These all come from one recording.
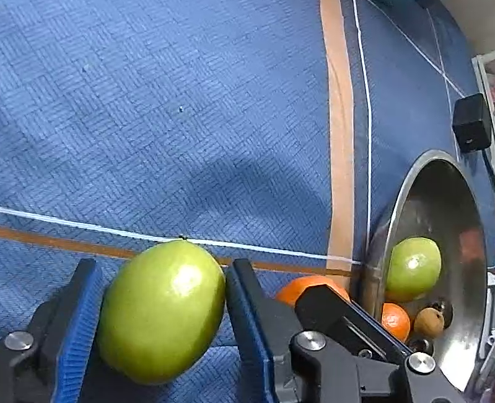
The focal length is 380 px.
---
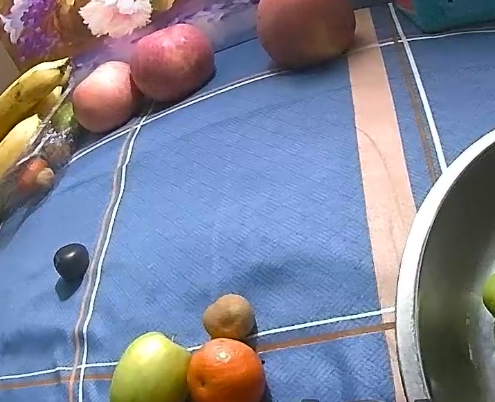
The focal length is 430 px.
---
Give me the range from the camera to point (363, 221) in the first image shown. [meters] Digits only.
0.233
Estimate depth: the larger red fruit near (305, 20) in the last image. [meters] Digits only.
0.297
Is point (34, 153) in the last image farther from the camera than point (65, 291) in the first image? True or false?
true
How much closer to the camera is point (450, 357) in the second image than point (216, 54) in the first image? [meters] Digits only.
0.029
